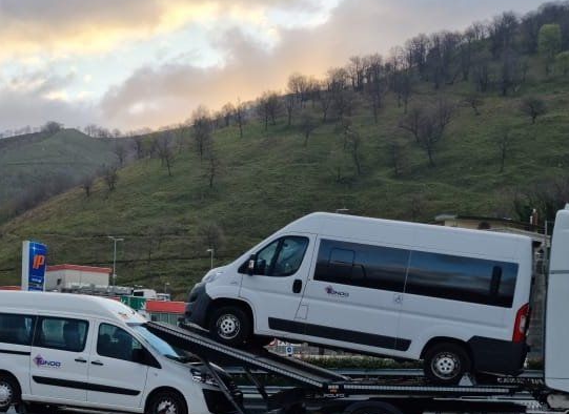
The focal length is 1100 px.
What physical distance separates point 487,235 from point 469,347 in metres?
1.60

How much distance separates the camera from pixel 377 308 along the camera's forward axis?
16126 mm

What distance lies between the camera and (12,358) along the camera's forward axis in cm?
1764

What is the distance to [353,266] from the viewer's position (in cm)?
1632

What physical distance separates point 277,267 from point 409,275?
1.93 meters

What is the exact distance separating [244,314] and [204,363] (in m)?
1.08

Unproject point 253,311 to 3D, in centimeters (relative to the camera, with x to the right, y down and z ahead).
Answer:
(-47, 156, 1658)

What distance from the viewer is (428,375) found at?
16141 mm

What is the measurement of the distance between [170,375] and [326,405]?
8.10ft

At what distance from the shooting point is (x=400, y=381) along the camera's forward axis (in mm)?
16353

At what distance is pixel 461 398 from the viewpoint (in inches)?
627

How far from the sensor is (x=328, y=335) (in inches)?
637

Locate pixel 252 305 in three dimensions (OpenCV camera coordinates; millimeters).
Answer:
(-483, 1470, 16609)

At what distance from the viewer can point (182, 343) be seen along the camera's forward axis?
55.6 feet

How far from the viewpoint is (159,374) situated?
1718 centimetres

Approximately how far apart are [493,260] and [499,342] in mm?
1148

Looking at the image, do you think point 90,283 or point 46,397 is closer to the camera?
point 46,397

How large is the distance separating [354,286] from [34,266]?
11.2 metres

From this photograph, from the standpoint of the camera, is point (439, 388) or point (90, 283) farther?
point (90, 283)

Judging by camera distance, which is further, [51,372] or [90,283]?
[90,283]

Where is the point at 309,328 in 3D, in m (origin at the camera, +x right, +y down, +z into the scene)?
(0.35, 1.76, 16.26)
